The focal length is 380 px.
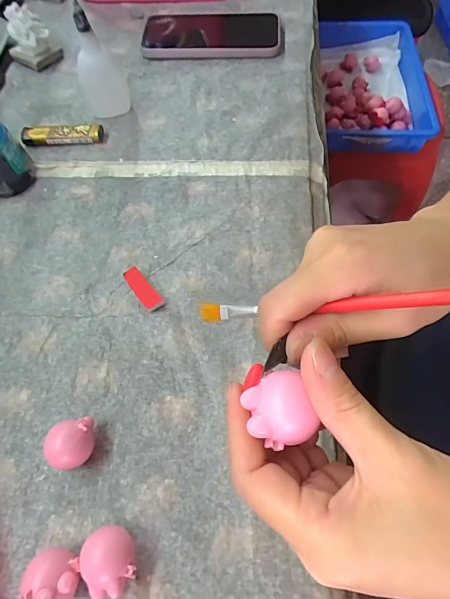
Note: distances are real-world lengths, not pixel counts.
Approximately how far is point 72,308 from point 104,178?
13.9cm

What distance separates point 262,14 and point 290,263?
0.367 meters

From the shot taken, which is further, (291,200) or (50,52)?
(50,52)

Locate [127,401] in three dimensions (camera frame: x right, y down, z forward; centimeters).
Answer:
(-6.9, 7.1, 26.6)

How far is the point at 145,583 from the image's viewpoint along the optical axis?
217 millimetres

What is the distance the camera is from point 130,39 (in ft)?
1.571

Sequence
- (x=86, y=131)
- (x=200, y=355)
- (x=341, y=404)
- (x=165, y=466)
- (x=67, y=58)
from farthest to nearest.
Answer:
(x=67, y=58) > (x=86, y=131) > (x=200, y=355) > (x=165, y=466) > (x=341, y=404)

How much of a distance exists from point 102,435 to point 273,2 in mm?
536

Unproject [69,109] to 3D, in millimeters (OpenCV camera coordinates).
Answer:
(-173, -211, 421)

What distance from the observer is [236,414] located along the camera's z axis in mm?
154

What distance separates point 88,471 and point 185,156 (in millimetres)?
287

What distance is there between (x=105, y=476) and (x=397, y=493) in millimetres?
186

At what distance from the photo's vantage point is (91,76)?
36.9 cm

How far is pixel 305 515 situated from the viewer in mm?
129

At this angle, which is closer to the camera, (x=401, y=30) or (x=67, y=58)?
(x=67, y=58)

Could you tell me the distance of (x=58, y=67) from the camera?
1.512 feet

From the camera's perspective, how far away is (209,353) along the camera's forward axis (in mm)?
276

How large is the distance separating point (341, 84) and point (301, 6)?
0.398 meters

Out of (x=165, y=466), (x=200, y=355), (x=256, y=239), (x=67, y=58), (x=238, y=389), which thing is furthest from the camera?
(x=67, y=58)

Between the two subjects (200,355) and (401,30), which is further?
(401,30)

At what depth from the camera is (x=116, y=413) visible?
262 mm

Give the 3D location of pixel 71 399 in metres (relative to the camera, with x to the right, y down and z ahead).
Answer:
(-0.109, 0.071, 0.269)

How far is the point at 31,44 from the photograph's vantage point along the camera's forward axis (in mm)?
441
